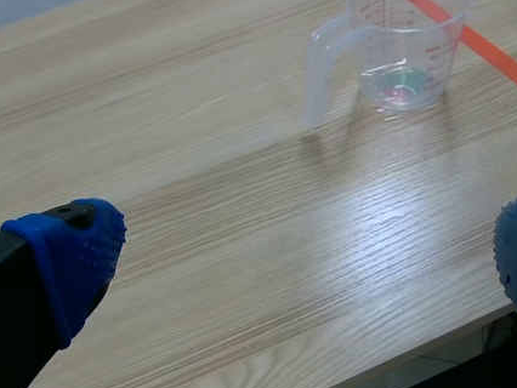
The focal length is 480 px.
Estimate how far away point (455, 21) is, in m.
0.333
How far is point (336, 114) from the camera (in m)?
0.414
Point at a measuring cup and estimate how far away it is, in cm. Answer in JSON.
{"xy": [402, 46], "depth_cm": 34.2}
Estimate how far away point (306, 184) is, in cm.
37.0
